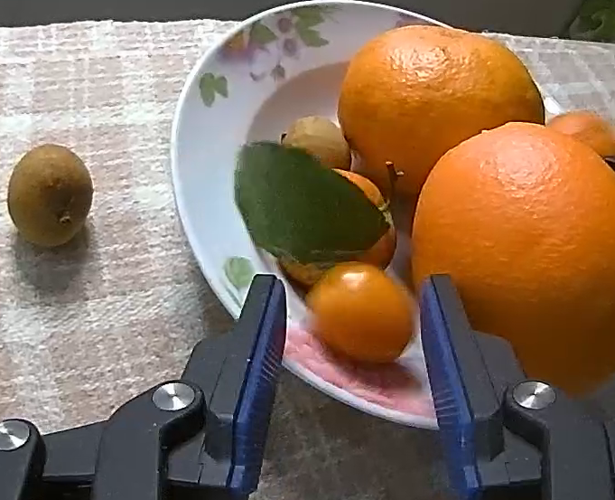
Estimate how far point (405, 103) lies from point (243, 449) in the physical scene. Answer in millimeters. Number only. Answer: 119
is point (405, 103) further away than 300mm from cam Answer: nope
Give me the direct distance from point (602, 322) to point (584, 151). Answer in millimeters. Number only. Answer: 43
How much deeper does point (277, 243) sit in the image than point (243, 449)? Answer in millimeters. Number only. Answer: 72
What distance is point (529, 189) from the camera at? Answer in millimeters. Number only. Answer: 119
Give me the range from the camera to point (335, 457). Answer in millimeters. Number only. Answer: 159
quick q: point (602, 322) under 70mm from the cam? Answer: nope
Depth reading at point (584, 151)? Answer in millimeters. Number only. Answer: 126
